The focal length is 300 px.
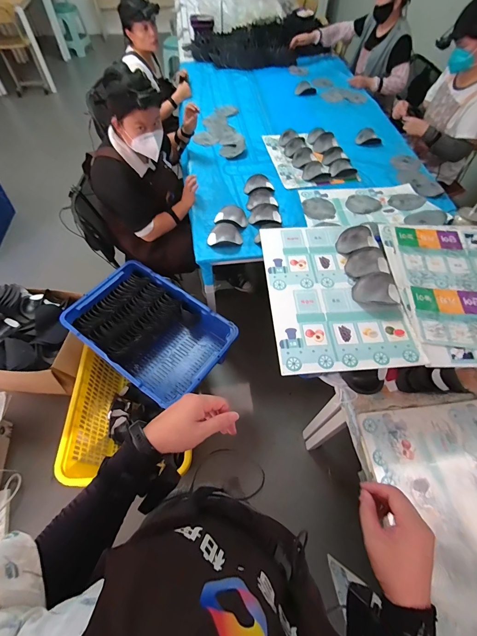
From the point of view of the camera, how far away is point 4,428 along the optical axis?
1547 millimetres

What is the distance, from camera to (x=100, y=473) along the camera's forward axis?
42.6 centimetres

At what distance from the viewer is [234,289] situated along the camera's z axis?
6.285ft

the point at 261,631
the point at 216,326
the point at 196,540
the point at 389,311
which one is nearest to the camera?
the point at 261,631

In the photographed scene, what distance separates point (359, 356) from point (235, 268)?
1138 mm

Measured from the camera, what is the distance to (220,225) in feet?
4.22

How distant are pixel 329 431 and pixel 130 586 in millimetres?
1053

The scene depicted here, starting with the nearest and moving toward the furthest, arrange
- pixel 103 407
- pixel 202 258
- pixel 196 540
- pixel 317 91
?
pixel 196 540
pixel 202 258
pixel 103 407
pixel 317 91

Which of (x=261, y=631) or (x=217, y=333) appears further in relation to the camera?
(x=217, y=333)

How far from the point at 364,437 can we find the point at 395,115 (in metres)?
1.88

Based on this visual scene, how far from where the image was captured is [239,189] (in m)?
1.45

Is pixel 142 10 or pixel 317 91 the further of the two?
pixel 317 91

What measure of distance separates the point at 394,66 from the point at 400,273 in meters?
1.92

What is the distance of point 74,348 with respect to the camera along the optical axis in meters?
1.41

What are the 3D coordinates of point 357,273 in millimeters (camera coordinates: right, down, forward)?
(377, -140, 961)

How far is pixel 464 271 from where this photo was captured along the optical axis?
980 mm

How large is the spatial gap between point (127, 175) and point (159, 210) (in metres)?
0.19

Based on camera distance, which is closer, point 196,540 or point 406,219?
point 196,540

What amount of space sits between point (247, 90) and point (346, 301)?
188.1 cm

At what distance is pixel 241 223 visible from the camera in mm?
1313

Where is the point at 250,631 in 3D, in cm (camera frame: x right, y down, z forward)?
(1.1, 29.2, 28.4)

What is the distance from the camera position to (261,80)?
83.21 inches

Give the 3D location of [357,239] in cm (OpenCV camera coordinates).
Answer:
(40.4, -26.5, 103.0)
